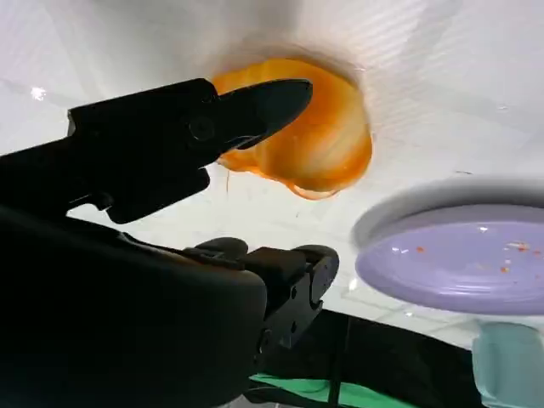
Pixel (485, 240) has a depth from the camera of 26 cm.
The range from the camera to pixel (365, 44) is 15 cm.
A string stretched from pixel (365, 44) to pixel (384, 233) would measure 16 cm.
